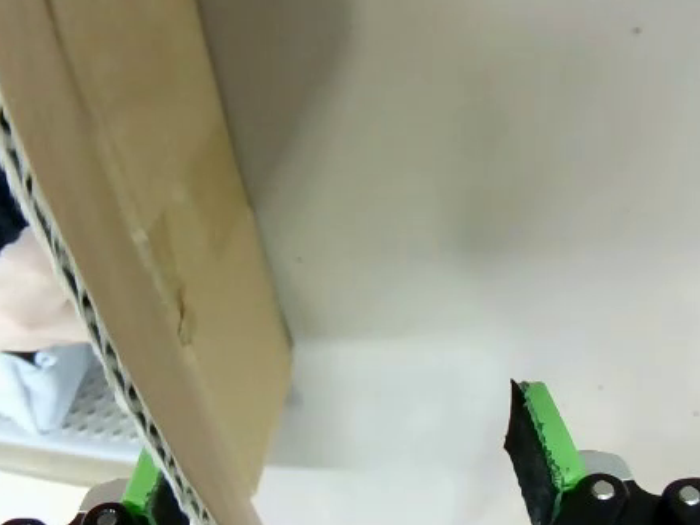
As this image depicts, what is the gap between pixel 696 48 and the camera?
0.657 ft

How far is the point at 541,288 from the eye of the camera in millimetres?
285

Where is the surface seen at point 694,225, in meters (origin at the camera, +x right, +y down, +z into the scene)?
(0.167, -0.019, 0.248)

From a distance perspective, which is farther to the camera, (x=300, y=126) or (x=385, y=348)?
(x=385, y=348)

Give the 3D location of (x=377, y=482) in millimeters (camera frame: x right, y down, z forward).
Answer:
(21, 163, 411)

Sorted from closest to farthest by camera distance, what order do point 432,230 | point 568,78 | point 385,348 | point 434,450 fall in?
1. point 568,78
2. point 432,230
3. point 385,348
4. point 434,450

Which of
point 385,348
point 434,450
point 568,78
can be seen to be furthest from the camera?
point 434,450

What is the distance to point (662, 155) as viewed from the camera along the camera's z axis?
23.2cm

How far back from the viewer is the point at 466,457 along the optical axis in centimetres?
37.8

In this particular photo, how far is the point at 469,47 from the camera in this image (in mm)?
220

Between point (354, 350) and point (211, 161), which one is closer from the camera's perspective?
point (211, 161)

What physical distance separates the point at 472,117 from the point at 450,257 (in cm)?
7.4

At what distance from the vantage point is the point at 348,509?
441mm

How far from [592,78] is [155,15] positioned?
0.561ft

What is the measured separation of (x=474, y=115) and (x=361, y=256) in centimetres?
9.2

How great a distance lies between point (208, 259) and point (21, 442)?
0.640 ft

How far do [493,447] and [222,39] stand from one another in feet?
0.98

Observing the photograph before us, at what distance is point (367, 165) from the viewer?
0.850 feet

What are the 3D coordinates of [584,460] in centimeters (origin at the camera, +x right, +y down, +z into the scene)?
(4.7, 3.9, 10.6)

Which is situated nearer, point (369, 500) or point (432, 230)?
point (432, 230)

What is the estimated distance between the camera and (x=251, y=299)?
271 millimetres

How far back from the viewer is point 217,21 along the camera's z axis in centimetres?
22.7

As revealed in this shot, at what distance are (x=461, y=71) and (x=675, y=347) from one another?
199 mm
